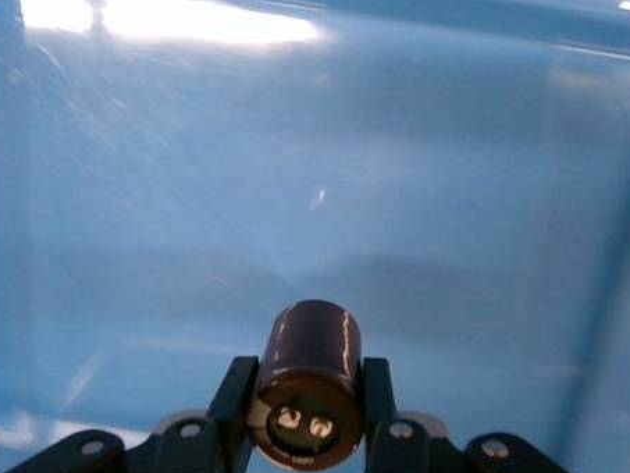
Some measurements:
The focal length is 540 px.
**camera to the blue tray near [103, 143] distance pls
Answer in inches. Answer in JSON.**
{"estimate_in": 8.7}

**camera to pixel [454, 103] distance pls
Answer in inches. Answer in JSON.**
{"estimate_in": 8.1}

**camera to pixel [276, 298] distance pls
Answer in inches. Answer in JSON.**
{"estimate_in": 9.3}

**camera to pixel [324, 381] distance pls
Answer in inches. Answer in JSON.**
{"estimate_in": 5.3}

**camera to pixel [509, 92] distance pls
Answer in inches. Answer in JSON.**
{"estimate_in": 8.0}

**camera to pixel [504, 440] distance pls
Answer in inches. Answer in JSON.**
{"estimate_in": 4.4}

